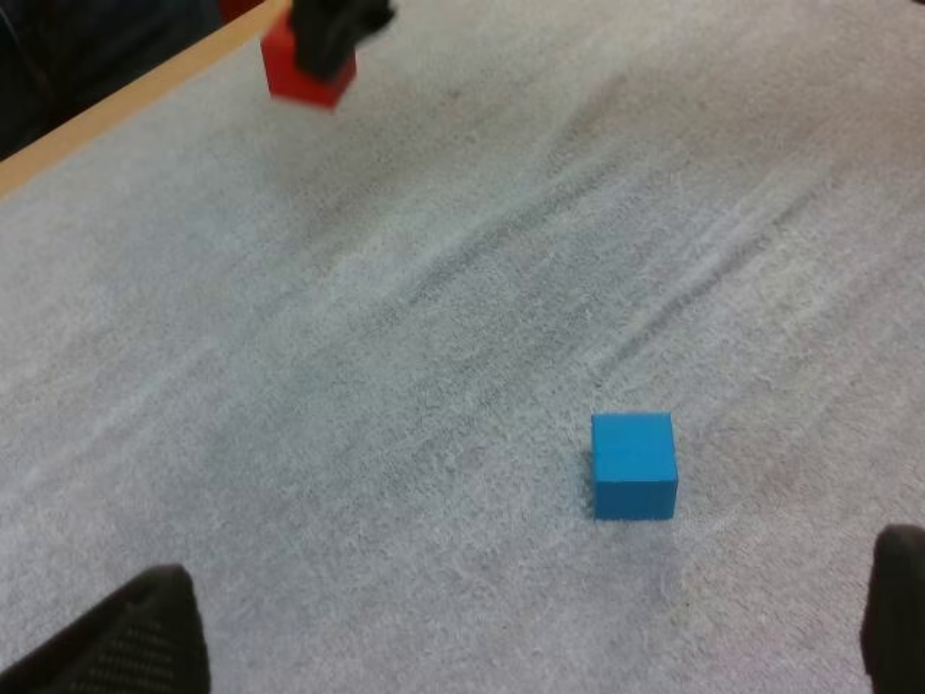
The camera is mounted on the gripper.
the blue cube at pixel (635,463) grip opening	39 mm
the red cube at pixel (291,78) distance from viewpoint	499 mm
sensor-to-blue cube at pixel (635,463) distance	399 mm
